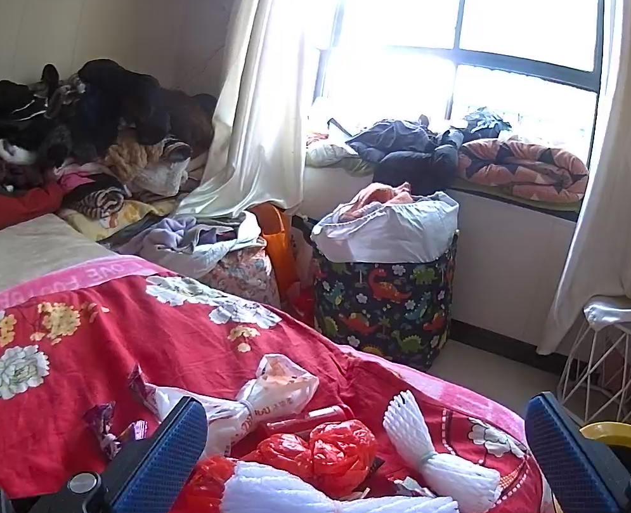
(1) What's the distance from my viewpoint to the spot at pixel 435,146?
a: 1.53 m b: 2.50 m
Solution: a
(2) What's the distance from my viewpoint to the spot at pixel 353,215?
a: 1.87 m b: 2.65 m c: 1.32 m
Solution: c
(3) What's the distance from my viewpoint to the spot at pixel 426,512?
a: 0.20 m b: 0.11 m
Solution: a
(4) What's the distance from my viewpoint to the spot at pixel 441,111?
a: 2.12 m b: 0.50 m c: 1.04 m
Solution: a
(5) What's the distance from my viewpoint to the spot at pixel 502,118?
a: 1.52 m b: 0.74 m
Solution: a
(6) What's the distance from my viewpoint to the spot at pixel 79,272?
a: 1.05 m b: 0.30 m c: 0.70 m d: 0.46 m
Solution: c
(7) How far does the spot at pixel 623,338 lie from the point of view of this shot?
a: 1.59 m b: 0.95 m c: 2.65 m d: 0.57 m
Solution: b
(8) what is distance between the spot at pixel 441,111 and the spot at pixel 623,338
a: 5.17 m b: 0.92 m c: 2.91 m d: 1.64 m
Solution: d
